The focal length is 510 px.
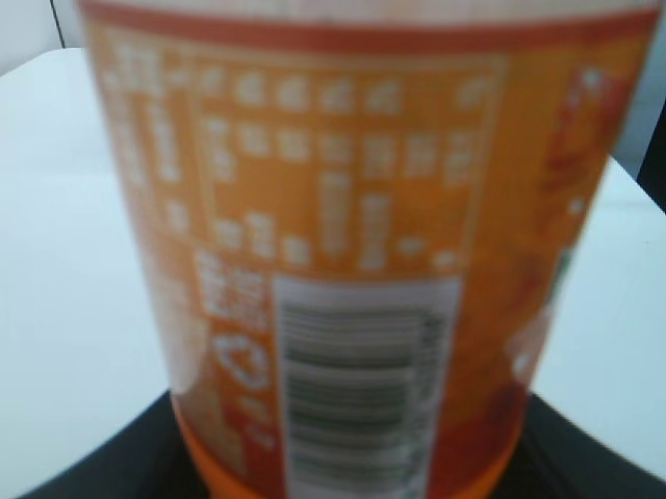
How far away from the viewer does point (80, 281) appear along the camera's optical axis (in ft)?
0.847

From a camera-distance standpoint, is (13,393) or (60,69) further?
(60,69)

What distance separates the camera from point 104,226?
0.298 m

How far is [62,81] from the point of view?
480 millimetres

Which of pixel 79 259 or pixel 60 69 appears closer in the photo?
pixel 79 259

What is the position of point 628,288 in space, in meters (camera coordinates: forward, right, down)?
(0.257, 0.147, 0.028)

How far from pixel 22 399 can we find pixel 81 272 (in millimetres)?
77

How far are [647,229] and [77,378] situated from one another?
305 millimetres

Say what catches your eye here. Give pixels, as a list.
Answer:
- label (343, 230)

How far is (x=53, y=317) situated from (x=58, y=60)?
0.389 meters

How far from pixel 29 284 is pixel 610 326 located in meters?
0.277

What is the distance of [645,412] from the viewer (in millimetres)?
196

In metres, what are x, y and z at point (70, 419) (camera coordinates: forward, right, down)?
(0.193, -0.098, 0.070)

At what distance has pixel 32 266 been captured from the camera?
0.875ft

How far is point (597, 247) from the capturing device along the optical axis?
28.3cm

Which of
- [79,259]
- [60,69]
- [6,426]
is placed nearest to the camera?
[6,426]

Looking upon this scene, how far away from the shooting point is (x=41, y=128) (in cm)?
39.8

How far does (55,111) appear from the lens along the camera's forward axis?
0.424 m
